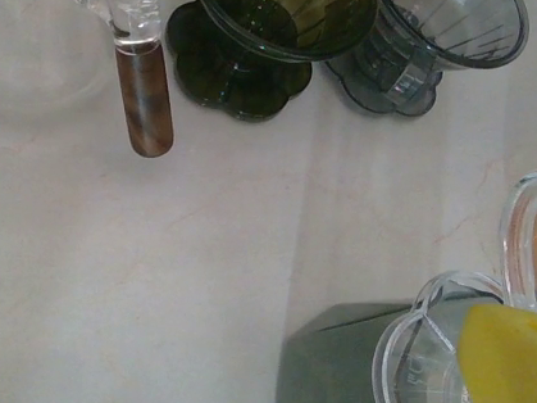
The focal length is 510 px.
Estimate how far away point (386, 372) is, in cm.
17.1
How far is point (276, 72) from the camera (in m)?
0.317
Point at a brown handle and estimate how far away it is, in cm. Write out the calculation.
Position in the image: (142, 71)
Opposite edges: (123, 103), (168, 97)
Size in the image = sqrt((168 - 123)**2 + (103 - 97)**2) = 45 px
True size ~ 2.0 cm
Depth = focal length * true size / size in the image = 510 * 2.0 / 45 = 22.7 cm
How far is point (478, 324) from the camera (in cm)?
8.7
